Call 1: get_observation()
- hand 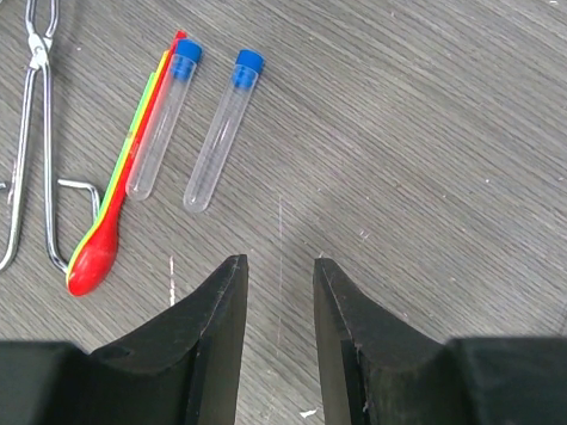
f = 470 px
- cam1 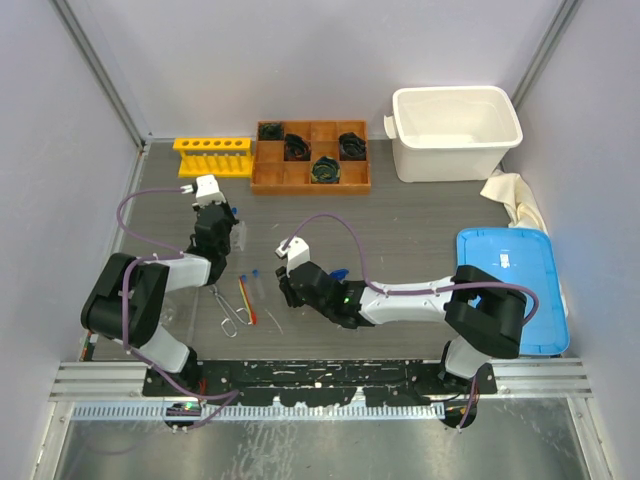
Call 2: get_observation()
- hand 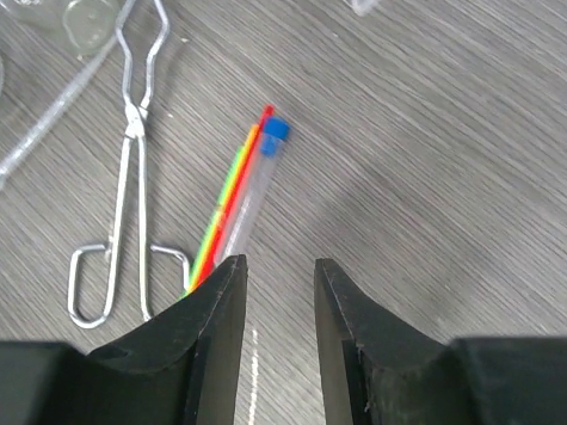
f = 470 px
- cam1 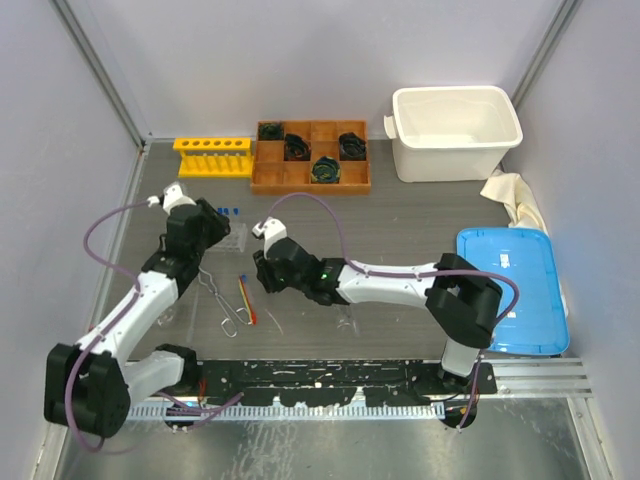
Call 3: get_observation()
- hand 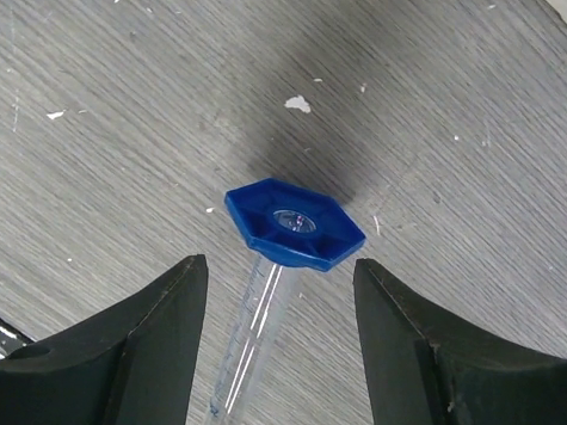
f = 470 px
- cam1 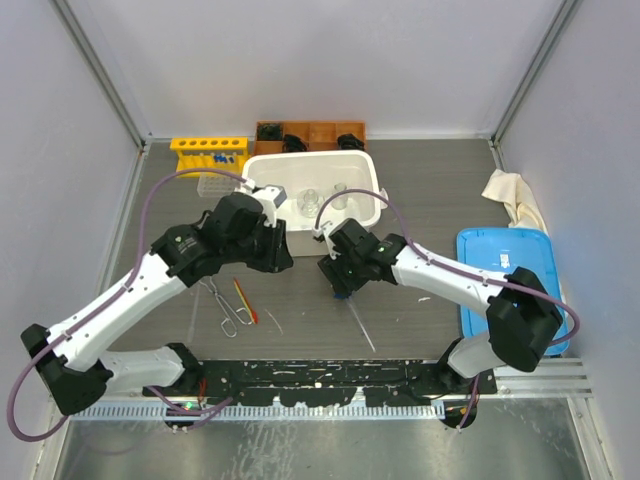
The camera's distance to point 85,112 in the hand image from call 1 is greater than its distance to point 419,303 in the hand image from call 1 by 3.7 cm.
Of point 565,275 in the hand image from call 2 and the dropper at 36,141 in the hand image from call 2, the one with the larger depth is the dropper at 36,141 in the hand image from call 2.
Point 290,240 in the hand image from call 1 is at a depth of 22.6 cm.
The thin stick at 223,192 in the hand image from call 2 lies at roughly 25.3 cm from the camera.
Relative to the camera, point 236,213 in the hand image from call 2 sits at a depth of 25.2 cm.
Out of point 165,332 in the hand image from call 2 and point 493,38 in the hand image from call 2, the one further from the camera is point 493,38 in the hand image from call 2.
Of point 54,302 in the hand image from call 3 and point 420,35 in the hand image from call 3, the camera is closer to point 420,35 in the hand image from call 3.
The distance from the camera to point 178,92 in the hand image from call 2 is 27.1 cm.
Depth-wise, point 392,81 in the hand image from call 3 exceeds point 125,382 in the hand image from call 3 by 11.4 cm.
